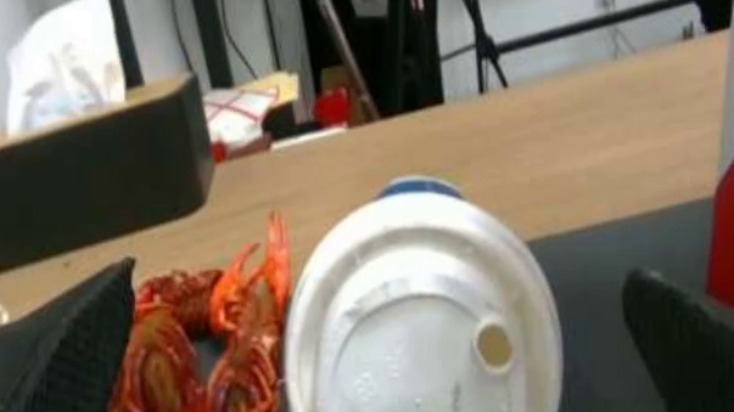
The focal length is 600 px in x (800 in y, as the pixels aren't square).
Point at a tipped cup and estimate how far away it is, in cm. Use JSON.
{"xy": [422, 379], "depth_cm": 18.5}
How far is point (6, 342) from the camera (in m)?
0.091
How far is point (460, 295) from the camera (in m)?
0.177
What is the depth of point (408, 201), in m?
0.186
